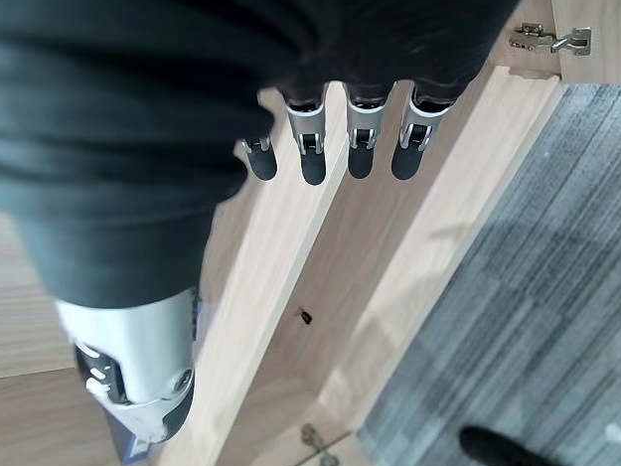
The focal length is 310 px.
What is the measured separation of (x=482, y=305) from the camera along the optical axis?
0.631 m

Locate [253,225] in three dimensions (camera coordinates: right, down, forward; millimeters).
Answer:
(-73, -10, 399)

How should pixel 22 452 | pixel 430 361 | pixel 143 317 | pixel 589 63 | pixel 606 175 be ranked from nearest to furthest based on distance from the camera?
pixel 143 317 < pixel 22 452 < pixel 589 63 < pixel 606 175 < pixel 430 361

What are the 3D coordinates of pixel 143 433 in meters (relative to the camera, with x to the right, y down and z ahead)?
(-0.058, 0.070, 0.104)

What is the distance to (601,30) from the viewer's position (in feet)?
1.319

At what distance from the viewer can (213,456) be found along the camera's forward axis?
16.03 inches

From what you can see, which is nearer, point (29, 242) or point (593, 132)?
point (29, 242)

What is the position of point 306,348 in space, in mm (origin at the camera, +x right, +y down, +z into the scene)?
(-11, 303, 812)

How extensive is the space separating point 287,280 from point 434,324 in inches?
18.24

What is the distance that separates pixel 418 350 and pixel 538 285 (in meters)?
0.265

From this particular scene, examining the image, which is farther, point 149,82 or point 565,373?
point 565,373

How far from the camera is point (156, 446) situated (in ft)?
1.644

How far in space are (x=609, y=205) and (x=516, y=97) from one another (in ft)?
0.763

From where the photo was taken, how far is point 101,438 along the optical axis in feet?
1.557

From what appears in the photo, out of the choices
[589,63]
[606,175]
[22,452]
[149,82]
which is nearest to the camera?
[149,82]

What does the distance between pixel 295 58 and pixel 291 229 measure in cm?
29.7

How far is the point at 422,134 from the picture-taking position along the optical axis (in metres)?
0.145

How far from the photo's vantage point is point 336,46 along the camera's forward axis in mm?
64

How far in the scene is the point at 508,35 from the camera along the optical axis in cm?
47.9

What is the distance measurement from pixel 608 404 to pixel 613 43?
1.746 ft

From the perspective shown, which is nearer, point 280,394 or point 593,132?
point 593,132

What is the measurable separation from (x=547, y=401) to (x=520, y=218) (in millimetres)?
329

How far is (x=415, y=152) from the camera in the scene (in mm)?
159
